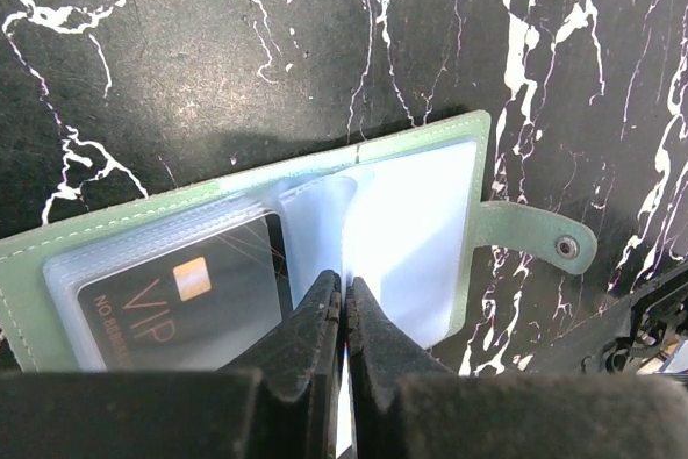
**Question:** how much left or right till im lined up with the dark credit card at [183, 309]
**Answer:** left 4.2 cm

